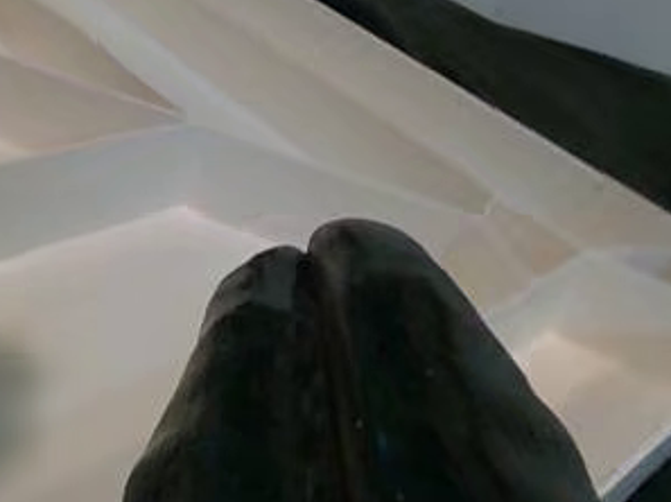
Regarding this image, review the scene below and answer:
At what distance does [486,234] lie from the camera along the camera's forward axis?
0.272 m

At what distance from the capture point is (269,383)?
2.80 inches

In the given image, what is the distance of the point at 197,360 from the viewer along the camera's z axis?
0.252 ft

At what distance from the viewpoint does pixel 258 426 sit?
0.223ft

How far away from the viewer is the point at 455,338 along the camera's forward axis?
0.238 feet
